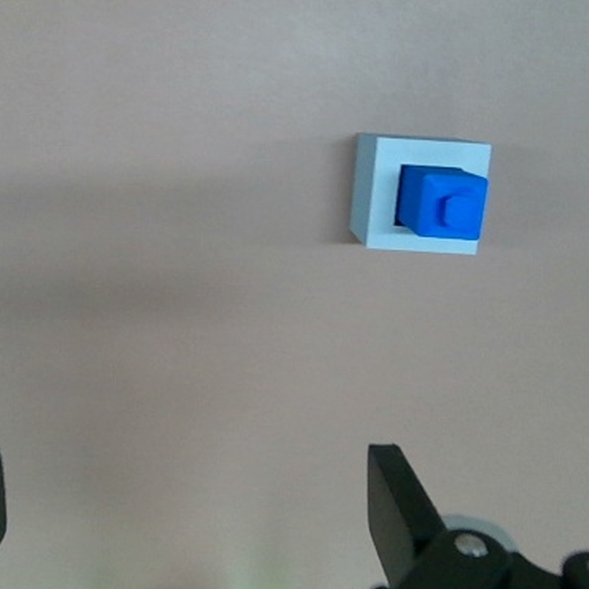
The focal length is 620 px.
Please give the three-axis offset from the jaws to the small bright-blue plastic block @ (440, 206). I need it in centimetres.
right 16.3 cm; up 3.4 cm; forward 30.5 cm
